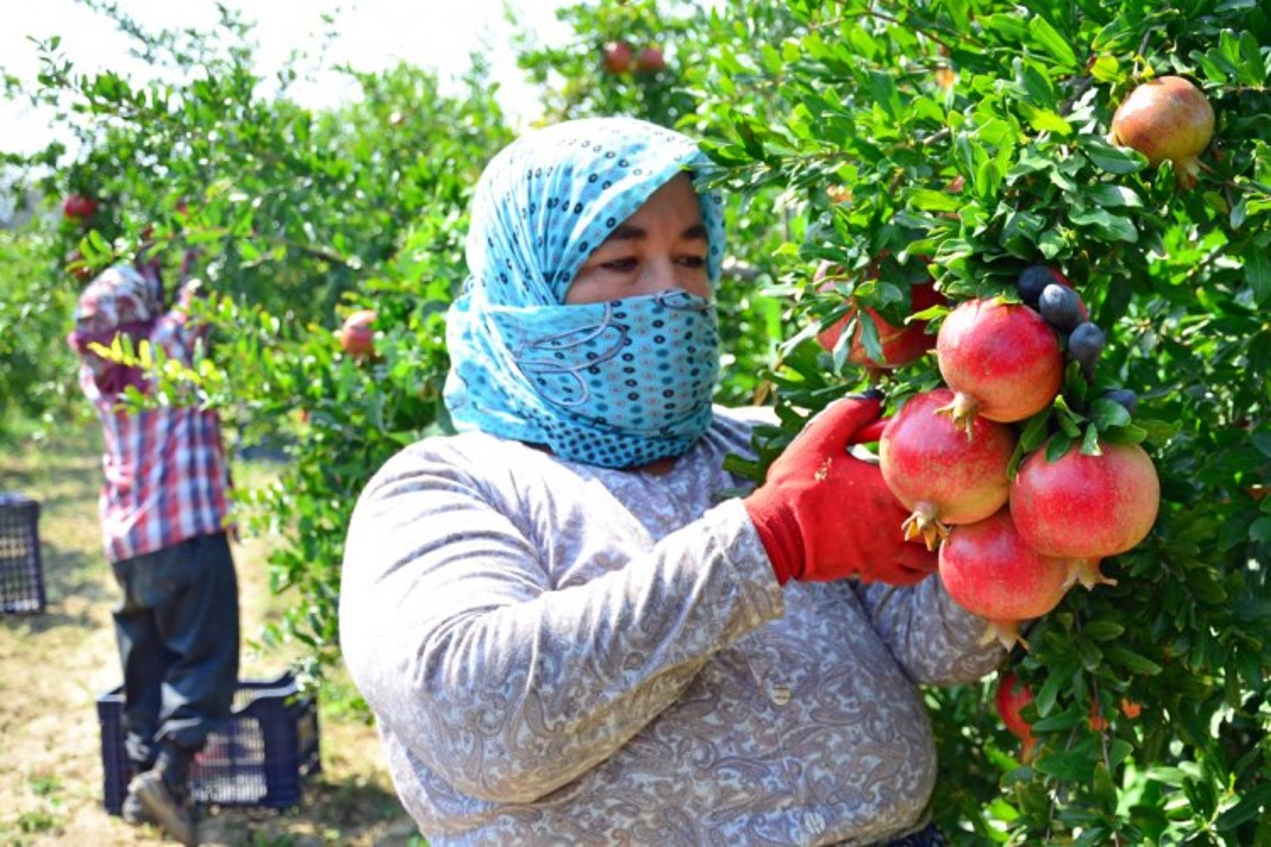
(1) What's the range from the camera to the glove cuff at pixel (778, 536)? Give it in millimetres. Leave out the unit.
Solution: 1629
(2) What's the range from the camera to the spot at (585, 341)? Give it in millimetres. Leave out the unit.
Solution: 1860
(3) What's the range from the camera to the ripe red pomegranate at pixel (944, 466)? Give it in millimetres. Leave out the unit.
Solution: 1473
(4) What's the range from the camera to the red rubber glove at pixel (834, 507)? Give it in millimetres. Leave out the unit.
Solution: 1623
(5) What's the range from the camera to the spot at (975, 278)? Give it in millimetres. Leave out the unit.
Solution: 1483
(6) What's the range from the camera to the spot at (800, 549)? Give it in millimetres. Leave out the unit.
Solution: 1634
